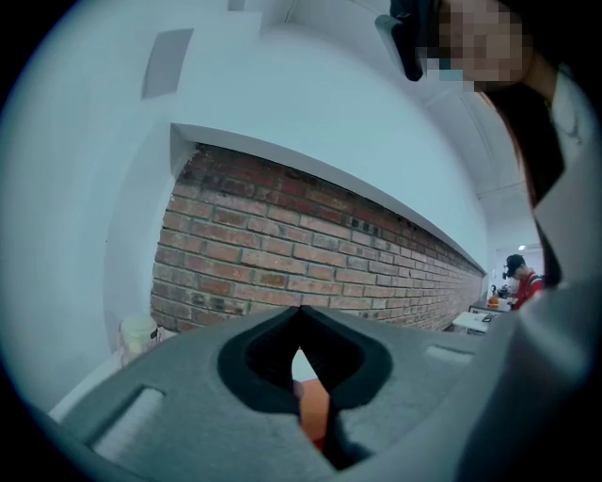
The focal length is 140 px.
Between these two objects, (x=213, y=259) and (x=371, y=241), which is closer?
(x=213, y=259)

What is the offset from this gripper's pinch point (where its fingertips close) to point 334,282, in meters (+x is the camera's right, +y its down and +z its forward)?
(0.129, 0.125, 0.451)

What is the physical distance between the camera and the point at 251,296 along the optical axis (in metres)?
0.46

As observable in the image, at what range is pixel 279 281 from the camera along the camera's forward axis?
0.49 metres

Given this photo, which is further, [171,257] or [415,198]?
[415,198]

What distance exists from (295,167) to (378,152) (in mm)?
373

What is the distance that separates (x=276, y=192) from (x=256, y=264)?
0.885 ft

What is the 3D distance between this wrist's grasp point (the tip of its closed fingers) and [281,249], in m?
0.40

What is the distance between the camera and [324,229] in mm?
563

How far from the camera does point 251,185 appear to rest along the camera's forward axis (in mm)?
482

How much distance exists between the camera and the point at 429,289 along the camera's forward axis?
83.0cm

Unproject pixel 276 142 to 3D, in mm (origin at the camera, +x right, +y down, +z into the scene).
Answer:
(-73, -284, 365)

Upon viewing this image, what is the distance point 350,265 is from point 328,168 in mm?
403

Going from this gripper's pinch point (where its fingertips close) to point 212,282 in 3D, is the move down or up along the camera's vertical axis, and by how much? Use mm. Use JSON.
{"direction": "down", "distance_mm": 91}

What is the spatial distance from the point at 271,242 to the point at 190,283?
1.030ft

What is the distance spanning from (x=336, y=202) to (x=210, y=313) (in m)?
0.64

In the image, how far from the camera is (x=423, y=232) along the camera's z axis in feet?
2.71

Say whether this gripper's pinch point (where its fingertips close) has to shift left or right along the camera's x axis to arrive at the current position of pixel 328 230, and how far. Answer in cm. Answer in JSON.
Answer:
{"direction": "right", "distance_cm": 10.4}

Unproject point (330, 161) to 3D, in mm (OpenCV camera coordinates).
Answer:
(96, -254, 422)

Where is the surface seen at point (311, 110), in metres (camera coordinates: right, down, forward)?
(0.039, -0.474, 0.414)

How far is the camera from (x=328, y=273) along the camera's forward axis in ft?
1.82

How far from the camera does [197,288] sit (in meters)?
0.40

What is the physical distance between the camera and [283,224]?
512mm

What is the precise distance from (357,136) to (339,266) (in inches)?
21.31

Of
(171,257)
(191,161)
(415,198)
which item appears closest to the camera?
(171,257)

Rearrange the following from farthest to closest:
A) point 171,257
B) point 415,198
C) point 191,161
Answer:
point 415,198
point 191,161
point 171,257
